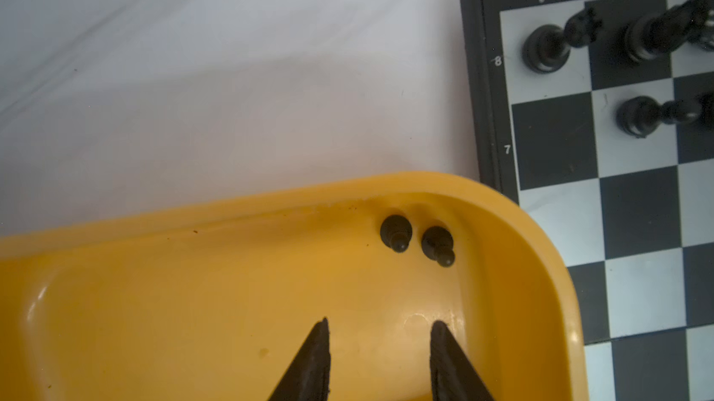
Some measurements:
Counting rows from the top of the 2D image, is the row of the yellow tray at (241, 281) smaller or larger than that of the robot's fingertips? smaller
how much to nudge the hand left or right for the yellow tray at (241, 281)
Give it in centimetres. left by 6.8 centimetres
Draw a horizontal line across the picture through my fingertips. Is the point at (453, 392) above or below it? below
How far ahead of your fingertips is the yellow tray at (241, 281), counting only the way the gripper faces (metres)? approx. 0.046 metres
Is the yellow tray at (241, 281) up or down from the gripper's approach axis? down
